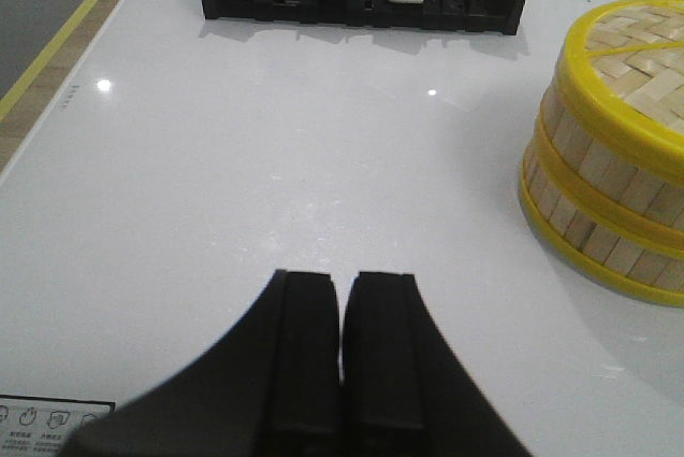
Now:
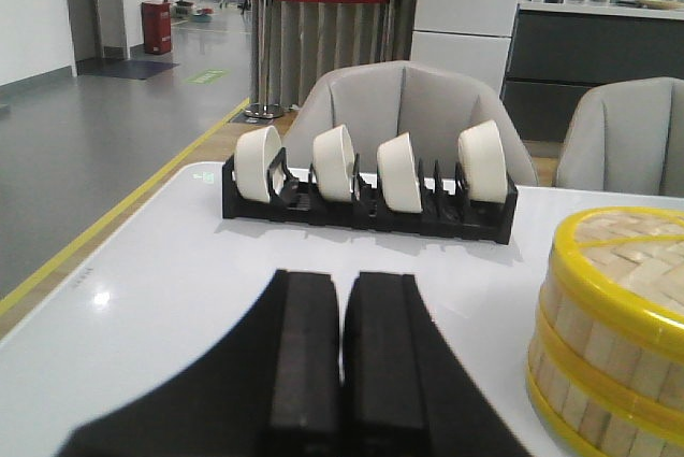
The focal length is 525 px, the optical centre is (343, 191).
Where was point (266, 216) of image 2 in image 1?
[252, 15]
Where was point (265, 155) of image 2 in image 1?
out of view
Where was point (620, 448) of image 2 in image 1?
[600, 252]
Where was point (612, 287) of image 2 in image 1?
[618, 106]
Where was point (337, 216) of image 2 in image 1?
[330, 12]
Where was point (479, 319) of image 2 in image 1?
[477, 124]
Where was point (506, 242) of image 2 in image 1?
[513, 33]
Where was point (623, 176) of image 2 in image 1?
out of view
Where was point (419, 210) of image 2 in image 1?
[420, 0]
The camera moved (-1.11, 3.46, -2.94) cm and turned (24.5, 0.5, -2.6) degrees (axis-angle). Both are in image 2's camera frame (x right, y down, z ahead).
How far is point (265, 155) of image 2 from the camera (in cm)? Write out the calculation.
In image 1: out of view, so can't triangulate
Estimated depth ≈ 73.8 cm
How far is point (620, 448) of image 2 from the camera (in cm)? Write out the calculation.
In image 1: (600, 252)
Lens distortion: small
Corrected for the turn = (600, 252) rotated by (-24.5, -0.5, 2.6) degrees = (627, 522)
Shift in y = 522 − 448 = 74 px
Pixels from centre = 522 − 191 = 331 px
Depth = (focal length × move down − pixels from centre × move ahead) ÷ shift = (525 × 3.46 − 331 × (-2.94)) ÷ 74 = (1816.5 − (-973.14)) ÷ 74 = 2789.64 ÷ 74 = 37.7 cm
